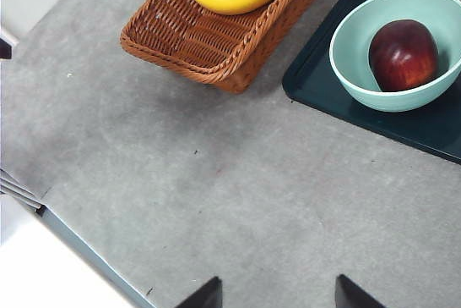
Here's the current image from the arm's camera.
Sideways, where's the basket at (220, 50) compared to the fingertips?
About 70 millimeters left.
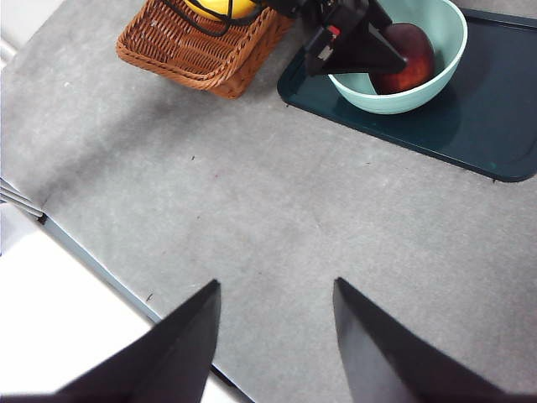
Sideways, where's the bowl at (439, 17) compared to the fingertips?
About 142 millimeters right.
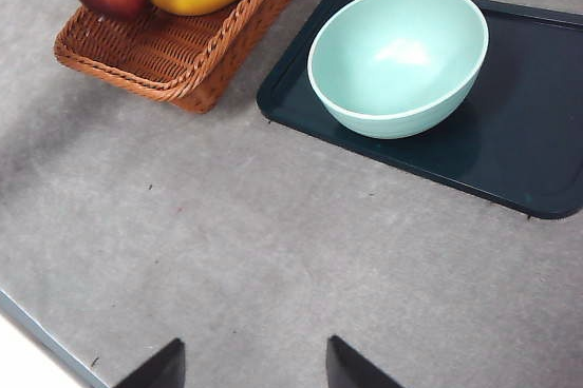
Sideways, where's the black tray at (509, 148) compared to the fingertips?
About 177 millimeters right.
